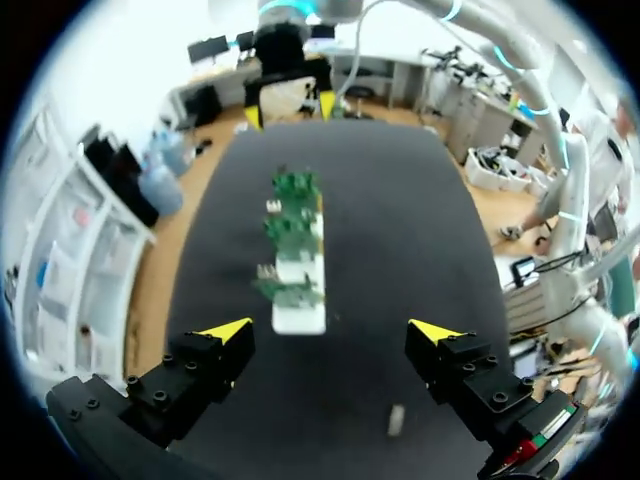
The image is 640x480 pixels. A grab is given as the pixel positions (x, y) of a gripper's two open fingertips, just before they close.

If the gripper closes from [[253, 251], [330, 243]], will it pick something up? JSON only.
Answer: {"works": false, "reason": "misses"}

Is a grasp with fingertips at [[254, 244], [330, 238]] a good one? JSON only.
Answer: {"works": false, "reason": "misses"}

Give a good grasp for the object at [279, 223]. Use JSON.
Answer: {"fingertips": [[255, 229], [327, 221]]}

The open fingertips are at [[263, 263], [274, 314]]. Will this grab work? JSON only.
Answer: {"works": true}

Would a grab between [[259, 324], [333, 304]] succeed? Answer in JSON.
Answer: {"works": false, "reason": "misses"}

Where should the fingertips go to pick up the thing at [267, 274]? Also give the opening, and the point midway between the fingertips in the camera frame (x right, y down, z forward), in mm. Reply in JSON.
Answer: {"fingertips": [[252, 286], [329, 291]], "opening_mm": 86, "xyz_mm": [-43, 48, 221]}

